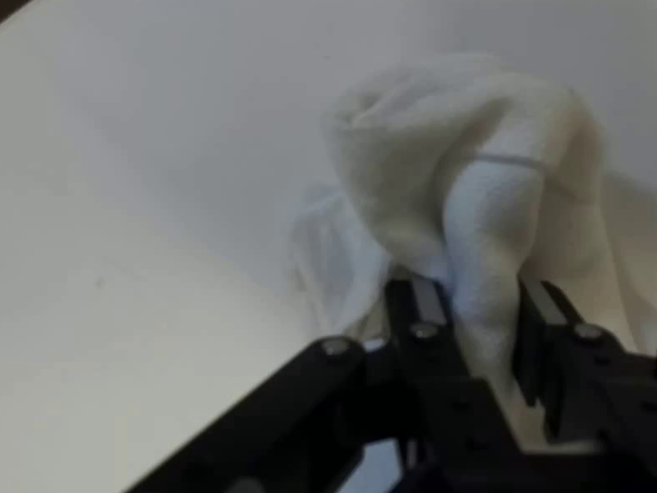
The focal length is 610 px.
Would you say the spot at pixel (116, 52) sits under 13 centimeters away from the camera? No
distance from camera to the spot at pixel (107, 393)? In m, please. About 0.219 meters from the camera.
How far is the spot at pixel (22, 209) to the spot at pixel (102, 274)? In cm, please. About 3.5 centimeters.
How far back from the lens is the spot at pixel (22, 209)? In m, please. Close to 0.214 meters.
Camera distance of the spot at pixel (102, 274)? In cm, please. Maybe 21.2 centimeters.
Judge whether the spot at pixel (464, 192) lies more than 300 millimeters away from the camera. No
